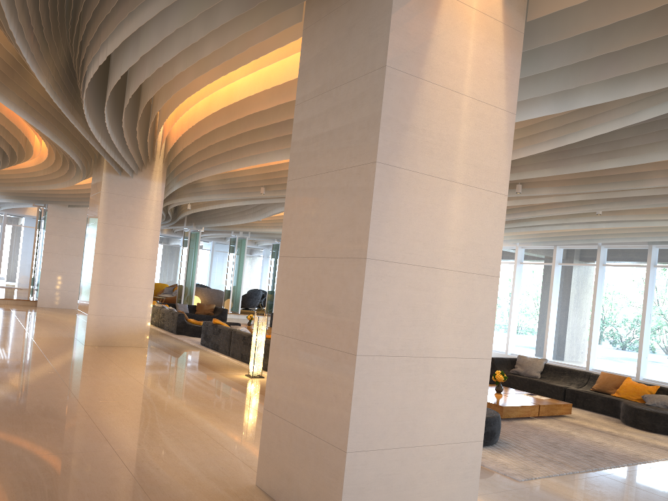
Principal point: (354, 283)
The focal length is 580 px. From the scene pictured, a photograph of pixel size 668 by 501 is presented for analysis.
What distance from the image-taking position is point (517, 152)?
23.6ft

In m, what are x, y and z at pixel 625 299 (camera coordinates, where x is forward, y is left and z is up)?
(14.78, -6.93, -0.39)

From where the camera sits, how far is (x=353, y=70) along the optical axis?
4054mm

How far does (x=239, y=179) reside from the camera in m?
12.6

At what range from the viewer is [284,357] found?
4521 mm

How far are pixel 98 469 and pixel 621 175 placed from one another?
7.47m

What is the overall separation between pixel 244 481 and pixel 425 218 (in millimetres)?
2629

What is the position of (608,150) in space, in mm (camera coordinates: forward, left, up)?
(7030, -3098, 1623)

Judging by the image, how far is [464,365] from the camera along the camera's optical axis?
13.9ft

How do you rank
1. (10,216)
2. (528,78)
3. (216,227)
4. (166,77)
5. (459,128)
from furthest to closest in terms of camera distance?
(10,216) > (216,227) > (166,77) > (528,78) > (459,128)

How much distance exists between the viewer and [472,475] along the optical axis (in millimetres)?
4347

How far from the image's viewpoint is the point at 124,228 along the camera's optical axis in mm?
11982

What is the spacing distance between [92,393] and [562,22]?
6.75m

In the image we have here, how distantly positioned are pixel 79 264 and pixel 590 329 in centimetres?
1675

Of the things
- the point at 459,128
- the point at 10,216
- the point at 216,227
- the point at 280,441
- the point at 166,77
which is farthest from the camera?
the point at 10,216

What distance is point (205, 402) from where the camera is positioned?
7569mm

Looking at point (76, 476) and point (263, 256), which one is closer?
point (76, 476)

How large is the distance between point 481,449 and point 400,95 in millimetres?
2640

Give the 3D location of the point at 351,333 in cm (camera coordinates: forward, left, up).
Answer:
(377, 1, -32)

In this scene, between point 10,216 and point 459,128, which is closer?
point 459,128

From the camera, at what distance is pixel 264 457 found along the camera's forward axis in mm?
4640

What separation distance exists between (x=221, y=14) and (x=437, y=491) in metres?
4.05

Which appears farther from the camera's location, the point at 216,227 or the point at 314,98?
the point at 216,227
